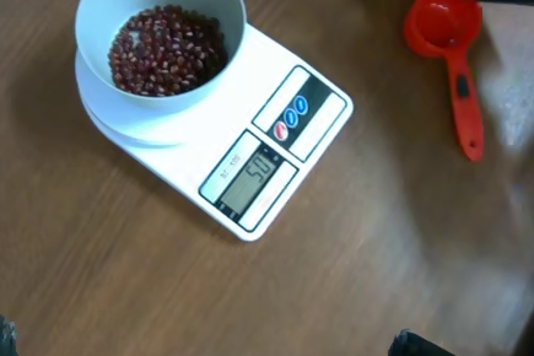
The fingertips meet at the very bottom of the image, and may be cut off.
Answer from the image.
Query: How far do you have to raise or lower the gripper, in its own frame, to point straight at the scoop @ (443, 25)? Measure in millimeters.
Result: 65 mm up.
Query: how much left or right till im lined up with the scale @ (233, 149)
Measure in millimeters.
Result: 21 mm to the right.
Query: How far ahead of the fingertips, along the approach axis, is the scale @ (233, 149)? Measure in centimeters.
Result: 24.3 cm.
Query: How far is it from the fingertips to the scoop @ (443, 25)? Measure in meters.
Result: 0.392 m.
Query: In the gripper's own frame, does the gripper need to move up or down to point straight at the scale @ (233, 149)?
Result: Down.
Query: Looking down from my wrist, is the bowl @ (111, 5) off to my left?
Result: Yep.
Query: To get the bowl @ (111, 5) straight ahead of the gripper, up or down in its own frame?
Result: Up.
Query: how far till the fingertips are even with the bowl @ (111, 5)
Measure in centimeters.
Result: 27.3 cm.
